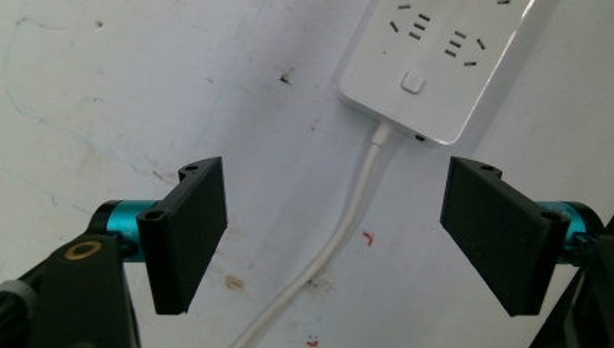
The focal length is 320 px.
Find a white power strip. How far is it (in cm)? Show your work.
Pixel: (433, 45)
Edges: (371, 18), (493, 78)
Apparent span = sqrt((493 - 371)^2 + (78 - 18)^2) = 136 px
Actual span ≈ 8.6 cm
Depth = focal length * actual span / apparent span = 320 * 8.6 / 136 = 20.2 cm
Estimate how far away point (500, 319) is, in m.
0.233
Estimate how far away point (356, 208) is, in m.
0.231
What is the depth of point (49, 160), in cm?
25.5
